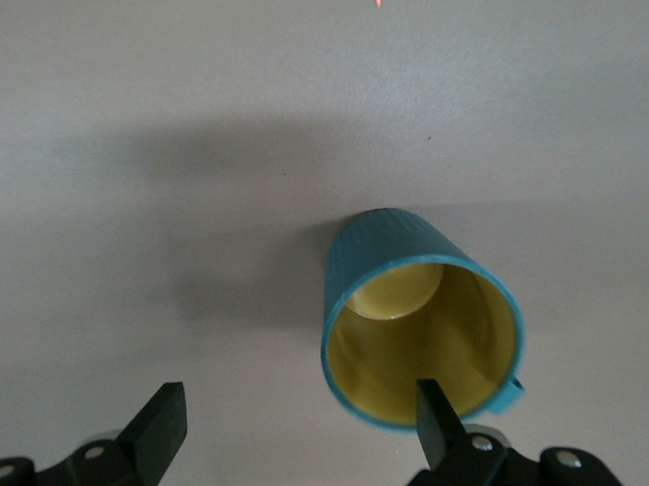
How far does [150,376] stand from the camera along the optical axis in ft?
0.915

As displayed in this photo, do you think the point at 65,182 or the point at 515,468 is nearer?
the point at 515,468

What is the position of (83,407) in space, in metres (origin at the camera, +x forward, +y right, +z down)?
(0.288, -0.180, 0.121)

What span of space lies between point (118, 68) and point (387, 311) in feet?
0.706

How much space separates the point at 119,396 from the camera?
28.5cm

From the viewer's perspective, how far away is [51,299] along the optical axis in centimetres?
26.0

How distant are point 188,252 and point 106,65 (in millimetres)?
116

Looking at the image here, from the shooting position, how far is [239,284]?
0.844ft

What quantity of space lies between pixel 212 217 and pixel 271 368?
0.114 meters

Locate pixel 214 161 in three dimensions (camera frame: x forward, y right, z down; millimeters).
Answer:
(233, -67, -49)

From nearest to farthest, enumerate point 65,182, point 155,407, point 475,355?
point 155,407 → point 475,355 → point 65,182

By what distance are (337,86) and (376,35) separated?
34 millimetres

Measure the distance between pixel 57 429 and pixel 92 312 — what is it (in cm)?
10.9

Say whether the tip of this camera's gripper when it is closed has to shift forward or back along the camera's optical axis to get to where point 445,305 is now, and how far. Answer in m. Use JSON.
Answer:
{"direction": "forward", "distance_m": 0.067}

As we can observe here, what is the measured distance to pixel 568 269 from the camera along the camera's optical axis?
0.834 feet

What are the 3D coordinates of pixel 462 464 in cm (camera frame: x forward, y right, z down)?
(9.5, 3.3, 5.4)

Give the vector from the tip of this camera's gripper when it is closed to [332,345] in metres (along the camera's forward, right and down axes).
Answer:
(0.015, 0.013, -0.014)

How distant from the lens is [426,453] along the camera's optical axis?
0.134m

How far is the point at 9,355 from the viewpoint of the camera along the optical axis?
274mm

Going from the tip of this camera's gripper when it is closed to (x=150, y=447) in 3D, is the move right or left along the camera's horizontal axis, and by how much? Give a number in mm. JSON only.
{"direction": "left", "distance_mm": 43}

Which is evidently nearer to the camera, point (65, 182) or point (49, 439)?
point (65, 182)

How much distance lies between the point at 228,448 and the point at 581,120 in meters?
0.328

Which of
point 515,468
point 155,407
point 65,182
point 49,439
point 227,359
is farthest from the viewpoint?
point 49,439

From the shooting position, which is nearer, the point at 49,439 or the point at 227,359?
the point at 227,359

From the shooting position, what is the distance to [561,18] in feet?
0.687

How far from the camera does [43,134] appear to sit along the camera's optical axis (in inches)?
8.97

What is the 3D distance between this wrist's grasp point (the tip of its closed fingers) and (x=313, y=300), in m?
0.100
